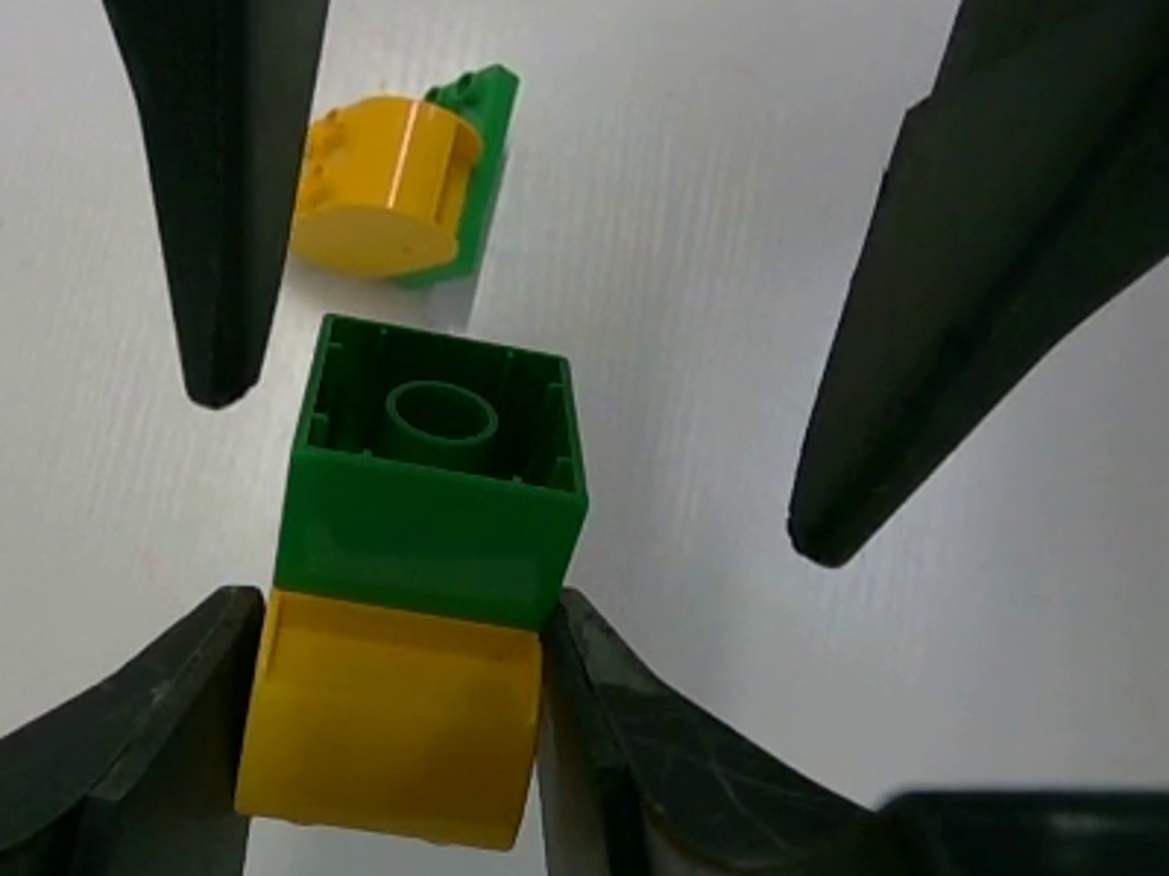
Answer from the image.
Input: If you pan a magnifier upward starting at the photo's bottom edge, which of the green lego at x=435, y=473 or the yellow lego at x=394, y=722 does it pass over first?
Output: the yellow lego
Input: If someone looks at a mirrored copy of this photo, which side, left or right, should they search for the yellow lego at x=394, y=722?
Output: right
